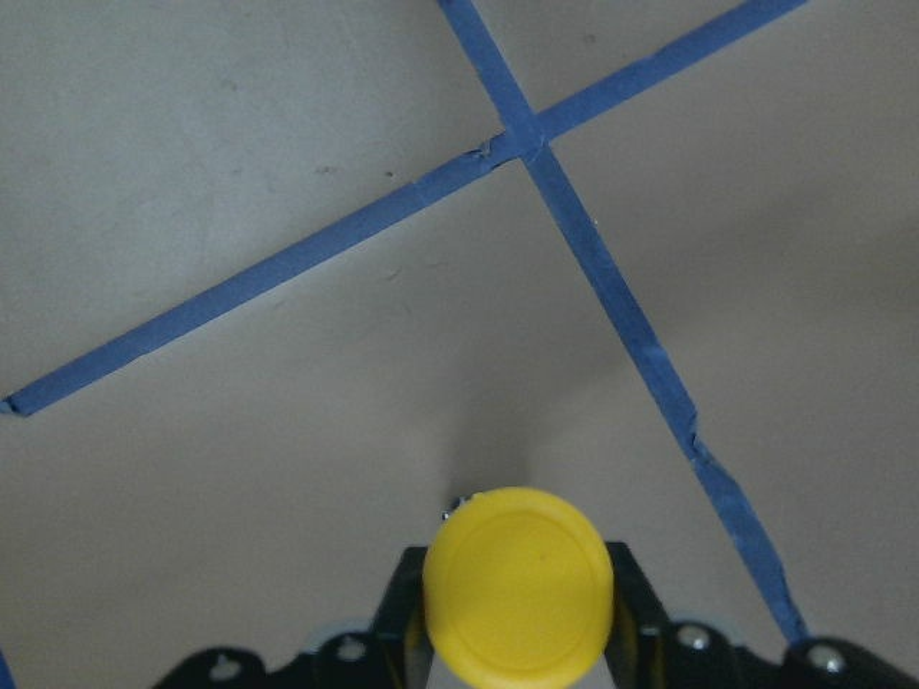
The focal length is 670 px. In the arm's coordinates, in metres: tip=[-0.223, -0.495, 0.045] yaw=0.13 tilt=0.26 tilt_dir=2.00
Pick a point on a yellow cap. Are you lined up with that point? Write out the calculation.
Yellow cap: pixel (519, 567)
Spot straight below the gripper: (511, 584)
Offset right in the picture ≈ 0.002 m
Offset up in the picture ≈ 0.008 m
Picture right, in the arm's axes = (cos(yaw), sin(yaw)) = (cos(0.13), sin(0.13)) = (0.992, 0.130)
Picture up, in the arm's axes = (-sin(yaw), cos(yaw)) = (-0.130, 0.992)
Move = offset right × picture right + offset up × picture up = 0.002 × (0.992, 0.130) + 0.008 × (-0.130, 0.992) = (0.001, 0.008) m
New position = tip + move = (-0.223, -0.495) + (0.001, 0.008) = (-0.222, -0.487) m
Distance to move = √(0.001² + 0.008²) = 0.008 m
Lined up (within 0.02 m)? 0.008 < 0.02, so yes
